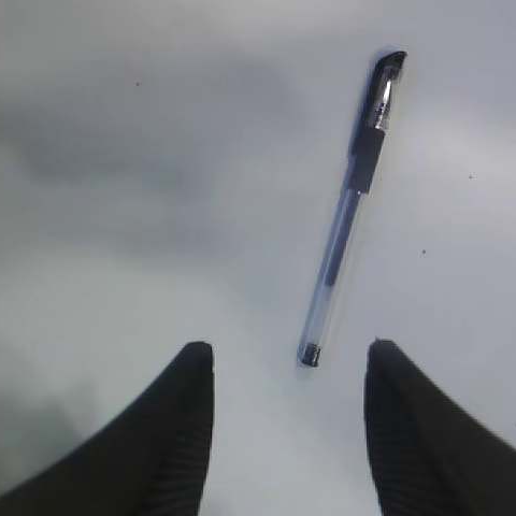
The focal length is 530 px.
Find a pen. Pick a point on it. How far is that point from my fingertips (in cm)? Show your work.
Where the fingertips would meet: at (290, 380), depth ≈ 12.0 cm
Pen: at (371, 129), depth ≈ 24.7 cm
Forward = object depth − fingertip depth = 24.7 − 12.0 = 12.7 cm
Right of the fingertips ≈ 4.0 cm
Down from the fingertips ≈ -8.4 cm
Straight-line distance = √(forward² + right² + down²) = √(12.7² + 4.0² + (-8.4)²) = 15.7 cm
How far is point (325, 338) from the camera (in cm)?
24.6
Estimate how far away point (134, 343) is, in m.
0.243
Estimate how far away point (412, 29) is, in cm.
25.6
